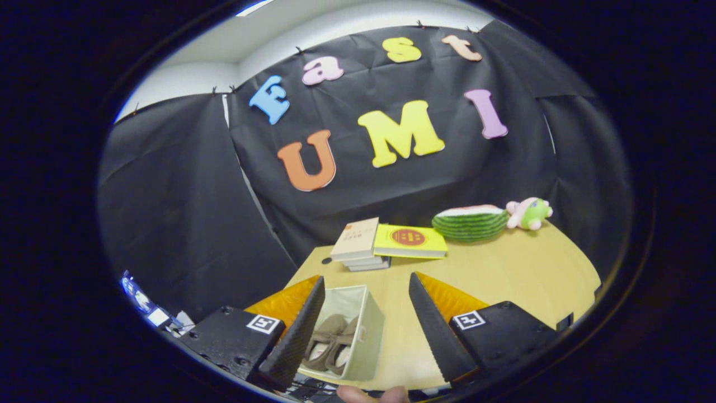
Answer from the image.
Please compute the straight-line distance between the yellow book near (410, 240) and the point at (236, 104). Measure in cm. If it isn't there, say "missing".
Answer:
Looks like 135.8 centimeters.
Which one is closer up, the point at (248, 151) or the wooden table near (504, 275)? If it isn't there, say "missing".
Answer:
I'd say the wooden table near (504, 275).
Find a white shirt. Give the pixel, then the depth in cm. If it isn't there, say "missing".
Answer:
missing
